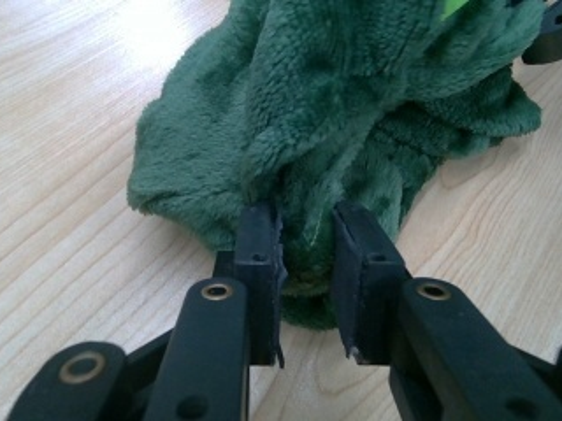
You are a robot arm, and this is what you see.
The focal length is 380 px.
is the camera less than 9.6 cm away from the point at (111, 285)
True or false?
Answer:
false
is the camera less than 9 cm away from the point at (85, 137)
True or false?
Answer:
false
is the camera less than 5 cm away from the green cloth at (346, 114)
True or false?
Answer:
false
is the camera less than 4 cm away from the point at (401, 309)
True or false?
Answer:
false
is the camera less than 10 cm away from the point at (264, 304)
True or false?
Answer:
true
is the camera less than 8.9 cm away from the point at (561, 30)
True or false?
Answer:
false
